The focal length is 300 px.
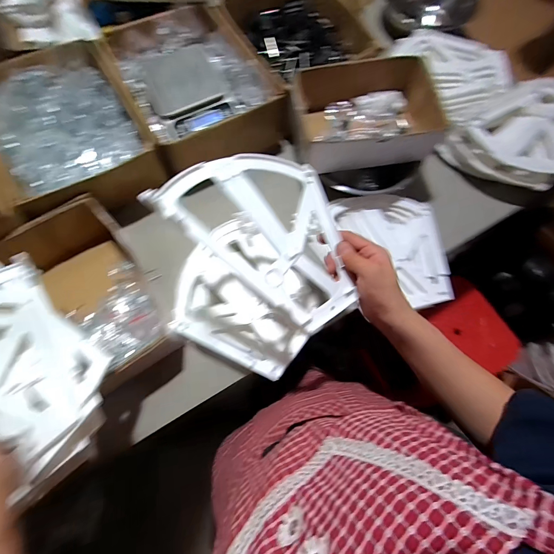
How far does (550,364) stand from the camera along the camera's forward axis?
1029mm

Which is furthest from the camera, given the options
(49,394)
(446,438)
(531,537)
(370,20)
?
(370,20)

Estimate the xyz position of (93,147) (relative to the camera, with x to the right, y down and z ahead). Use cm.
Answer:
(-36.4, -25.8, 59.2)

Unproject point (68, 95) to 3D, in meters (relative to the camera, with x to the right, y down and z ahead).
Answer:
(-0.416, -0.361, 0.596)

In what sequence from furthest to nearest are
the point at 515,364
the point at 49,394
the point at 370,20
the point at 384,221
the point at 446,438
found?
the point at 515,364, the point at 370,20, the point at 384,221, the point at 49,394, the point at 446,438

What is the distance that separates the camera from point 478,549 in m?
0.165

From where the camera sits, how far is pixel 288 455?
0.309 metres

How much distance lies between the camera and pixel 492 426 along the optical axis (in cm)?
34.7

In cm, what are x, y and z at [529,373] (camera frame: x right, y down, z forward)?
(91.3, 35.1, 108.1)

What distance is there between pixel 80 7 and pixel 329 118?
2.098 ft

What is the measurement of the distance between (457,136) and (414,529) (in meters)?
0.729

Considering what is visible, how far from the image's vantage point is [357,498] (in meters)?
0.218

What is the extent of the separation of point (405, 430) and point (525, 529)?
0.329 feet

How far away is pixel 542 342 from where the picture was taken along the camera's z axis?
3.426 feet

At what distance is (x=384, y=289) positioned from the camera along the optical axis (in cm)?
36.0

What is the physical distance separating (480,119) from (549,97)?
0.607 ft

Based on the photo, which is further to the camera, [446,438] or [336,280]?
[336,280]

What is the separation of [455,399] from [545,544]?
0.219 m

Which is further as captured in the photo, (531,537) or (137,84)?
(137,84)

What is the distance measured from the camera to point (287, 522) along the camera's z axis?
0.802 ft

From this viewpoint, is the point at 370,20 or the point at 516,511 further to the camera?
the point at 370,20

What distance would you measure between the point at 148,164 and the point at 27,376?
1.250 feet

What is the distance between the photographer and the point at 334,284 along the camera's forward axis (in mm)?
404
